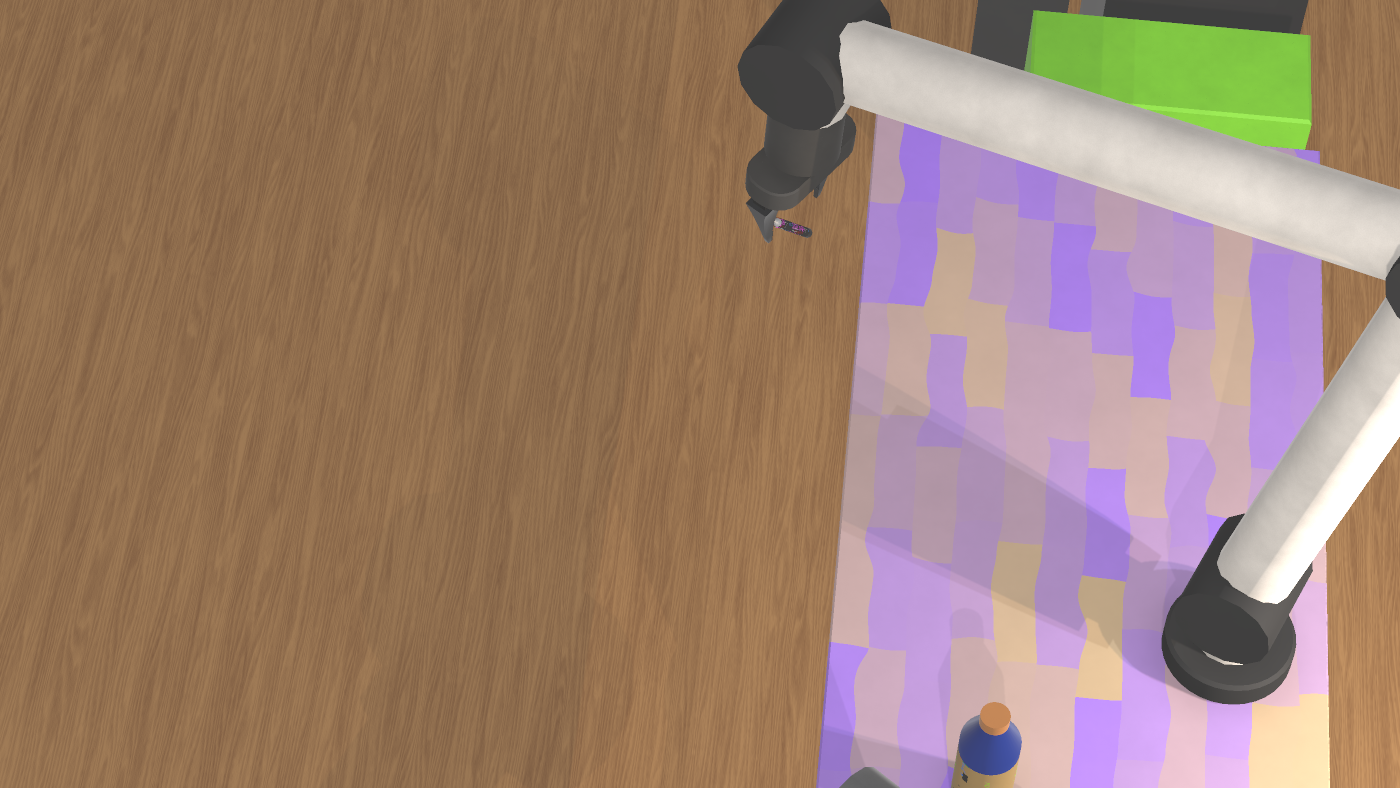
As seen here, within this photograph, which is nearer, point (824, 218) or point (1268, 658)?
point (1268, 658)

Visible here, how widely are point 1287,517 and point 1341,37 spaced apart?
1819mm

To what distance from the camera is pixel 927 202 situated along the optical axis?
12.603ft

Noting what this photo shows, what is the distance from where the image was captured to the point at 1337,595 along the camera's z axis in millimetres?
4288

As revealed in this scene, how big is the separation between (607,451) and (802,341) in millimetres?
321

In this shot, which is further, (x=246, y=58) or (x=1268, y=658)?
(x=246, y=58)

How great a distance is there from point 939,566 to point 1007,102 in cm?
70.0

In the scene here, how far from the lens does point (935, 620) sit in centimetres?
350.2

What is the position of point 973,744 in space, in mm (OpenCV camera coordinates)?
(269, 344, 3272)

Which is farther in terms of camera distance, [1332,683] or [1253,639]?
[1332,683]

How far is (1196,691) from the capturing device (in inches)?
135.72

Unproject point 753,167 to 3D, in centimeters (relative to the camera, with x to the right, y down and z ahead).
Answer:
(5.2, -21.9, 322.5)

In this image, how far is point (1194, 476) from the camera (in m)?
3.62

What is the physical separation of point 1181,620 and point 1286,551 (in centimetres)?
18.1

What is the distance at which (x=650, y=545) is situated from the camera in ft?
14.13

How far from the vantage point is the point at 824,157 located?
3201mm

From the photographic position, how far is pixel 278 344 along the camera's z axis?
4.48 metres
